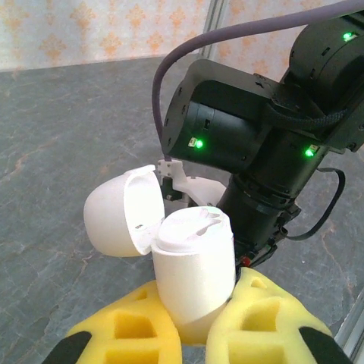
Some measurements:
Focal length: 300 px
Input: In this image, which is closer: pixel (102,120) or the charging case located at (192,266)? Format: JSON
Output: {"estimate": "charging case located at (192,266)"}
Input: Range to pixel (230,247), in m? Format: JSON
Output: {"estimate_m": 0.074}
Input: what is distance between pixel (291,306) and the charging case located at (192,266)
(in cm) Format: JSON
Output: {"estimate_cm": 2.5}
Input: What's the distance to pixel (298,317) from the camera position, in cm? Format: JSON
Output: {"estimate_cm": 6.3}
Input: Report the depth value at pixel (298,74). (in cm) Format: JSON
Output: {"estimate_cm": 21.5}
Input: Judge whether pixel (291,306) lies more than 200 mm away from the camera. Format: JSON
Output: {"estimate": false}
